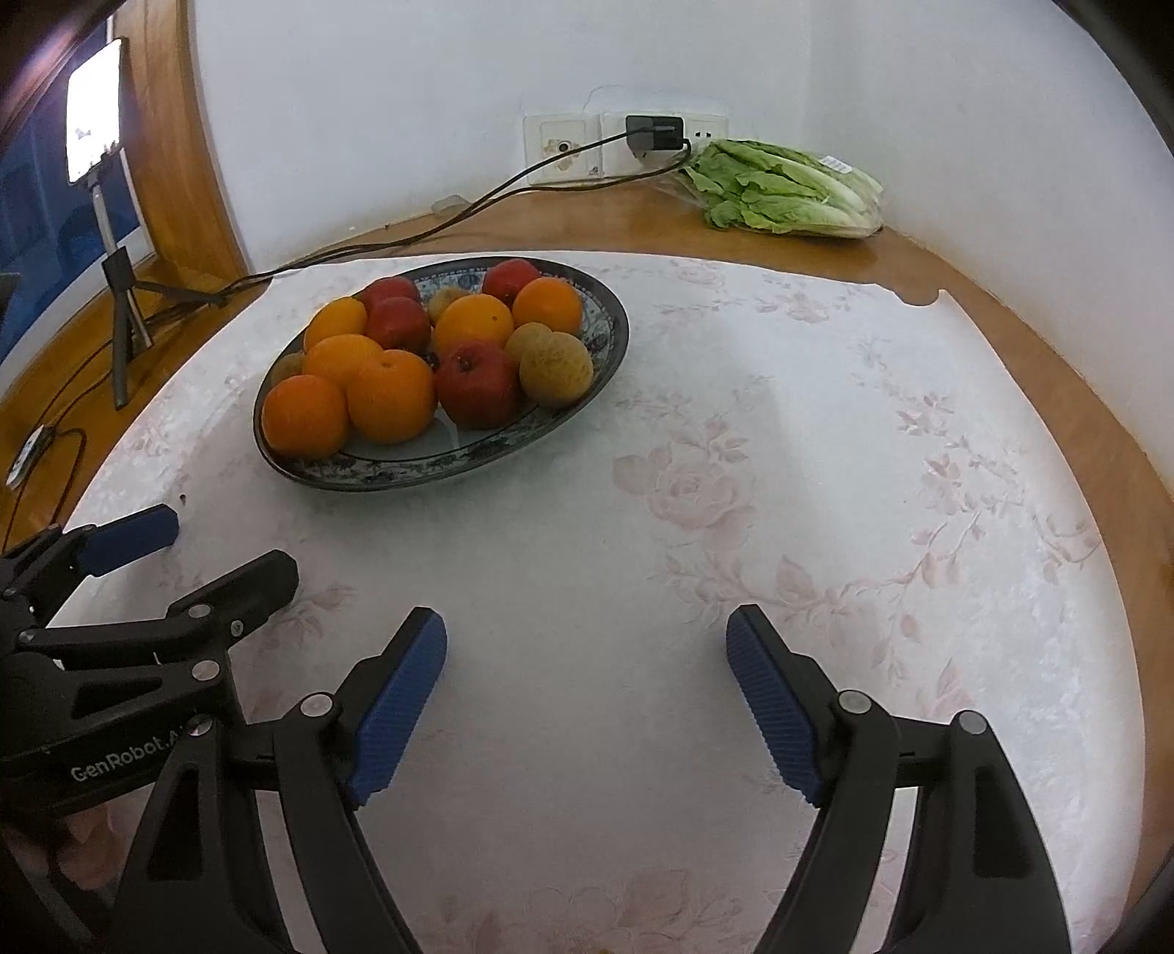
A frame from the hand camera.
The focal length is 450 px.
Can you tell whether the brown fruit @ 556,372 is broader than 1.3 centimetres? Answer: Yes
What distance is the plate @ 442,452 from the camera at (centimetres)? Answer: 15.7 centimetres
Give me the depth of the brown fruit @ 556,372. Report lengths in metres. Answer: 0.145 metres
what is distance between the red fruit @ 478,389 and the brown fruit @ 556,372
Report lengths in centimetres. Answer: 2.6 centimetres
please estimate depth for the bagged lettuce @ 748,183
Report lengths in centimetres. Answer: 31.8 centimetres
